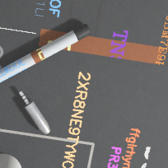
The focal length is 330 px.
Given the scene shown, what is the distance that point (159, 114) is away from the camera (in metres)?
0.33

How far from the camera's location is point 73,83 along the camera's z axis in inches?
12.12

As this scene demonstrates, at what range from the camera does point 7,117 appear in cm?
30.5

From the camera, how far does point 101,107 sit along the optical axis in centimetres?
31.6

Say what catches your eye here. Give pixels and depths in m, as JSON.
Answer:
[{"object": "pen", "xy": [28, 60], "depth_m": 0.287}, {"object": "plug", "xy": [35, 114], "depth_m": 0.298}]
